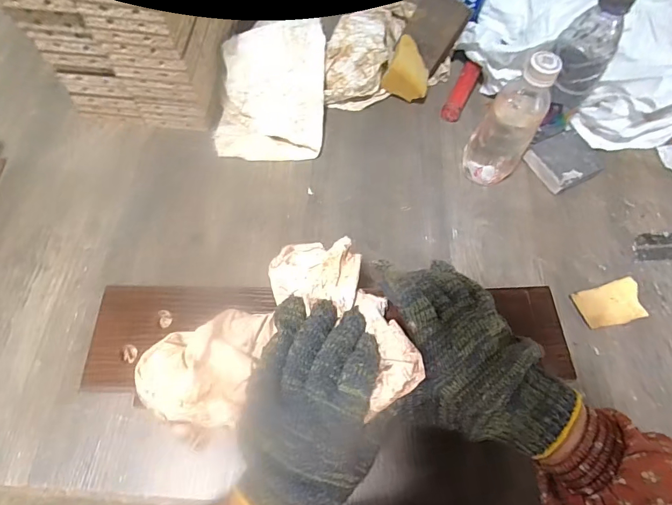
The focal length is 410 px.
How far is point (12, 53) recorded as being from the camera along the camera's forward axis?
1.912ft

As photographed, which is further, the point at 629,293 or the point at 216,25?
the point at 216,25

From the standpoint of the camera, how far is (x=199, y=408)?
28.2 centimetres

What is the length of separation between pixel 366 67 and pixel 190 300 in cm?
39.6

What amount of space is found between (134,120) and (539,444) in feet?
1.846

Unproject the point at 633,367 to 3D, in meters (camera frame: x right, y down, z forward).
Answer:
(0.319, 0.123, 0.437)

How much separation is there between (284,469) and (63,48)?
0.481 metres

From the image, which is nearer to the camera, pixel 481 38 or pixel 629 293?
pixel 629 293

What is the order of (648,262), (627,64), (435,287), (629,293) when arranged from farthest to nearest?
1. (627,64)
2. (648,262)
3. (629,293)
4. (435,287)

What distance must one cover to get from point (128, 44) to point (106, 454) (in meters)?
0.403

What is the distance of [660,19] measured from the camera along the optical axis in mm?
565

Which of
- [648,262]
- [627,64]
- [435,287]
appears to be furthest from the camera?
[627,64]

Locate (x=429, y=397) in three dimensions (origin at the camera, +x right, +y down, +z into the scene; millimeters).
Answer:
(67, 104, 294)

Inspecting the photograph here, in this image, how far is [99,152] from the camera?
1.694 ft

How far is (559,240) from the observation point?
50.4 cm

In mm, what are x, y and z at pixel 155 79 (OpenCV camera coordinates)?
(-203, -194, 458)

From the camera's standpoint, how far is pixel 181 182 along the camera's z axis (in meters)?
0.509

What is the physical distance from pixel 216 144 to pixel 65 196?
0.189 m

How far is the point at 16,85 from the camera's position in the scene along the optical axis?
553 mm

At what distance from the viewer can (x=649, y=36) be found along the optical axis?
543mm

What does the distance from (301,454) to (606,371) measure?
351mm

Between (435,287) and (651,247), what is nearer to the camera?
(435,287)

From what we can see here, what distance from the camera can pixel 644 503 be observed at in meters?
0.243
